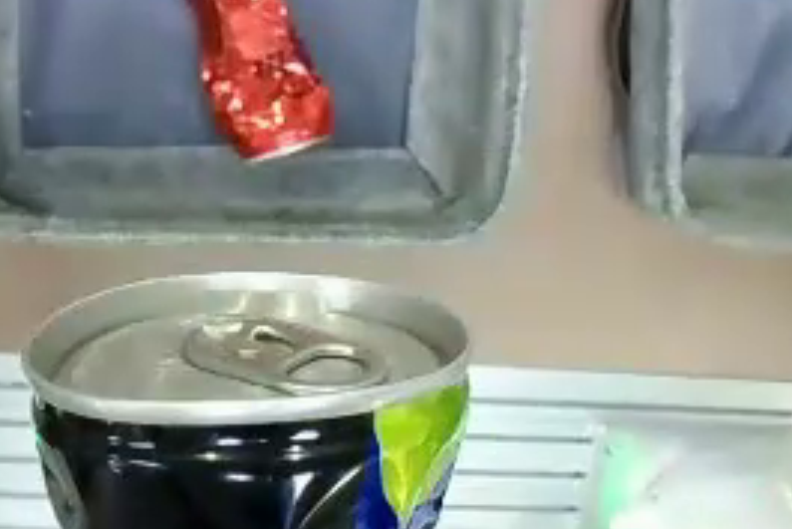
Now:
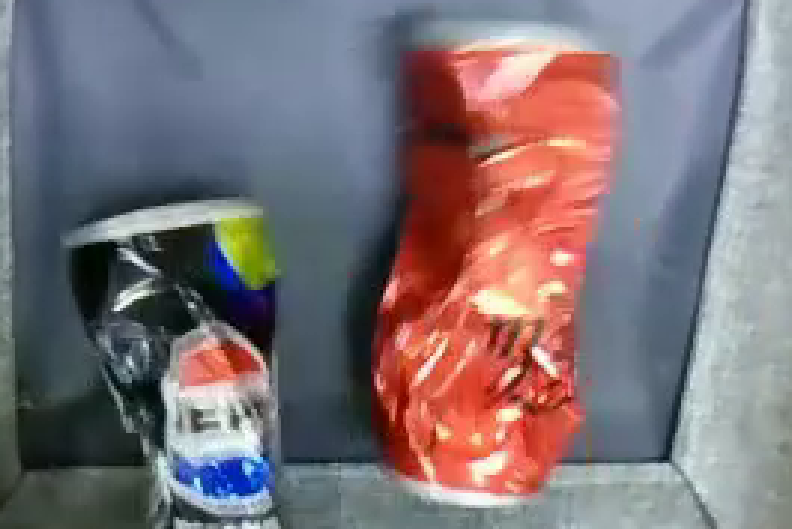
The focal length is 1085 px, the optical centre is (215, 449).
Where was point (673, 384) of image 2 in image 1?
[402, 100]
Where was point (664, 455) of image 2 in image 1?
[401, 143]
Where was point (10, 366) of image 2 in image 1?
[17, 86]
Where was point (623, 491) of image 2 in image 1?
[376, 164]
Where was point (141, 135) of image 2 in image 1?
out of view
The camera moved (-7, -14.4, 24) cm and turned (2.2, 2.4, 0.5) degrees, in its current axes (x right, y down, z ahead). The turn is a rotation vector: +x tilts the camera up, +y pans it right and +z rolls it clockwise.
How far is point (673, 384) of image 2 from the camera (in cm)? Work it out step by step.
Match in image 1: (402, 100)
Lens distortion: too large to triangulate
Depth ≈ 31.9 cm
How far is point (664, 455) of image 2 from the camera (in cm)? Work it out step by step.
Match in image 1: (401, 143)
Lens distortion: too large to triangulate
Depth ≈ 32.9 cm
